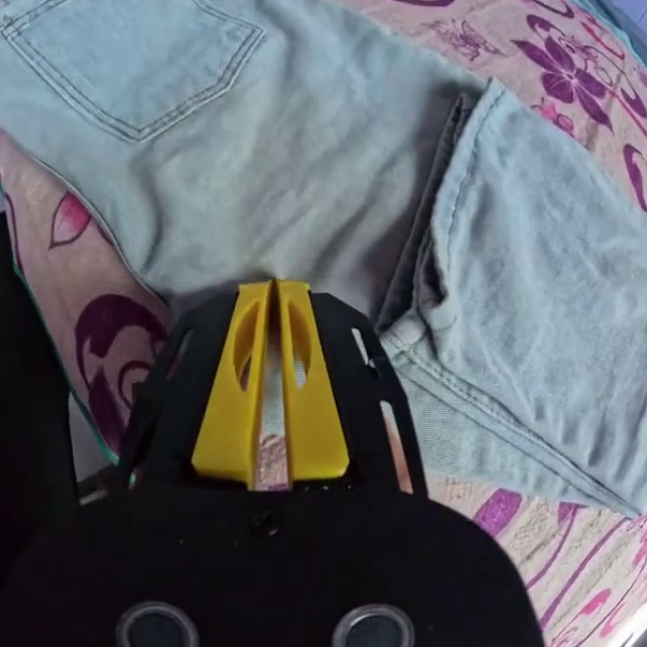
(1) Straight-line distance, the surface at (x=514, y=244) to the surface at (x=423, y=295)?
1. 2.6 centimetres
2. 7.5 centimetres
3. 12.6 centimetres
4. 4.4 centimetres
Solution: 2. 7.5 centimetres
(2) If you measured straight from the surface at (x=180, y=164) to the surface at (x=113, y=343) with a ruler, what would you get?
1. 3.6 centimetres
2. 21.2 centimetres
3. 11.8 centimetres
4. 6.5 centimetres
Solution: 3. 11.8 centimetres
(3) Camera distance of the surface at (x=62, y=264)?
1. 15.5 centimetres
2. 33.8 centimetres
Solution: 1. 15.5 centimetres
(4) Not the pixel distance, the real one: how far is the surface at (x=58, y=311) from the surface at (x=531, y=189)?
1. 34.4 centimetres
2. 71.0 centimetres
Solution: 1. 34.4 centimetres
